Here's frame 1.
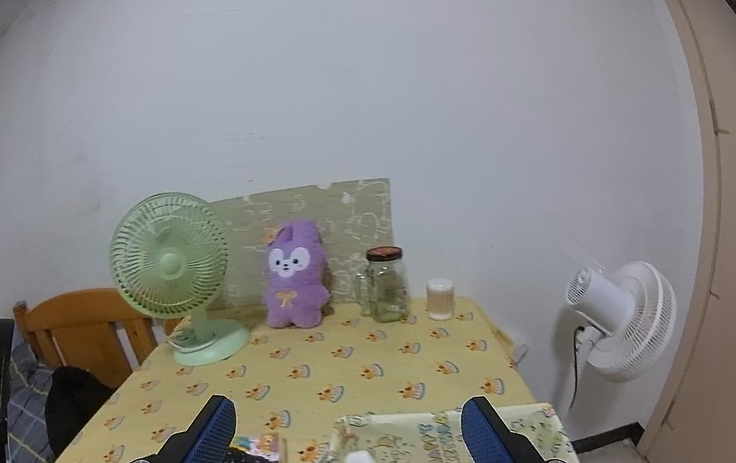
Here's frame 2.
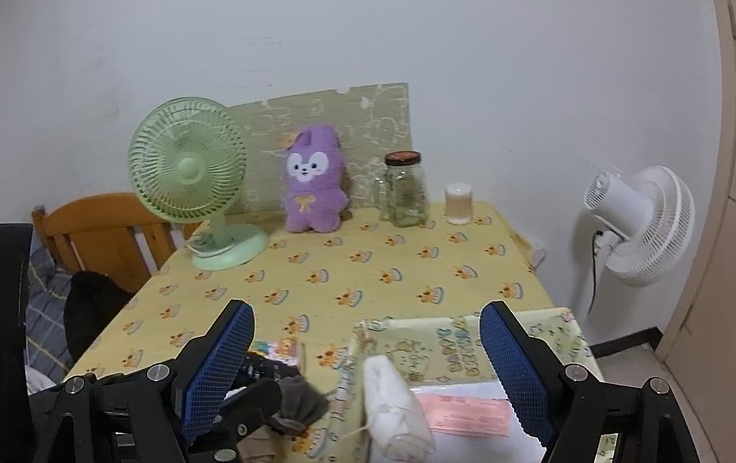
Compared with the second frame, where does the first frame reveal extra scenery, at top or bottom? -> Top.
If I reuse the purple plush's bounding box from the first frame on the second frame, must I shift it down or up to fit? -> Up.
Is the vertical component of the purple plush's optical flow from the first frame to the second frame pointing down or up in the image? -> Up.
